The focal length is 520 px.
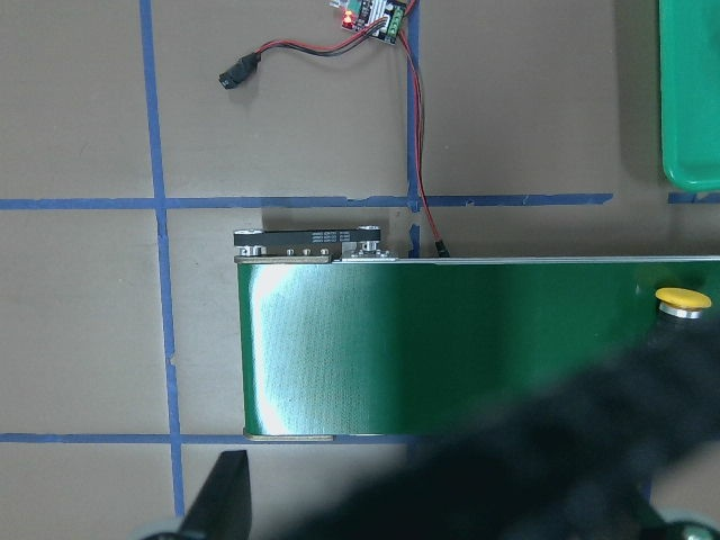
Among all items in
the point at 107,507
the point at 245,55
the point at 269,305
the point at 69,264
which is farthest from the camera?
the point at 107,507

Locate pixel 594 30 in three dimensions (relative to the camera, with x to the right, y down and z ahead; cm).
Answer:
(20.7, -21.6, 46.5)

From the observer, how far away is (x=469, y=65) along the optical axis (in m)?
0.472

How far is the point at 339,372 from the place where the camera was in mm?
442

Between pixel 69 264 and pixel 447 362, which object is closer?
pixel 447 362

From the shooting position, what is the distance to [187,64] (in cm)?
47.6

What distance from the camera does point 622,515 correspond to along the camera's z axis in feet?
0.379

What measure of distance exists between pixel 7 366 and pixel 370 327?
1.236 ft

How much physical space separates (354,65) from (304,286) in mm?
207

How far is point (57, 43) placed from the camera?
47.5 centimetres

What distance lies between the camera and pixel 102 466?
53.6 centimetres

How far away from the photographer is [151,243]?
1.643 ft

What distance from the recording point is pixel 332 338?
0.438m

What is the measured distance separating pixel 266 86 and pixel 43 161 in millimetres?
224

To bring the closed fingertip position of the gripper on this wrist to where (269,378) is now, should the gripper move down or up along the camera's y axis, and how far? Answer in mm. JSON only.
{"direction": "down", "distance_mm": 33}

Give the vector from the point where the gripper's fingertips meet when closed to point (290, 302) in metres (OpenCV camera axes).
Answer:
(-0.073, -0.033, 0.274)

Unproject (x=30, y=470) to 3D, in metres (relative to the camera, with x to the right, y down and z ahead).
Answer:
(-0.344, 0.206, 0.538)

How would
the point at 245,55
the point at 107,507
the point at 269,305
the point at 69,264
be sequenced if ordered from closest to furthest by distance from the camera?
the point at 269,305 → the point at 245,55 → the point at 69,264 → the point at 107,507

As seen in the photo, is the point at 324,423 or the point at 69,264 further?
the point at 69,264

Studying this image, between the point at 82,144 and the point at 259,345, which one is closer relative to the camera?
the point at 259,345

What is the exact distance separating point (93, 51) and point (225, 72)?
0.421 feet

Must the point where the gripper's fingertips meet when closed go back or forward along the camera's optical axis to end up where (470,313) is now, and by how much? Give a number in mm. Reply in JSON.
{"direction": "forward", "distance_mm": 272}

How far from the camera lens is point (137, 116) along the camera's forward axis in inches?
19.05

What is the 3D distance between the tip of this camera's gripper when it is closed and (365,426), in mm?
298

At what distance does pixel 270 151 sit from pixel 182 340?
20.4 centimetres

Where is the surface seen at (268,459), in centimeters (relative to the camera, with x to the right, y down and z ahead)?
(-9.7, 19.1, 53.2)

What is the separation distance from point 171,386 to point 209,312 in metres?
0.087
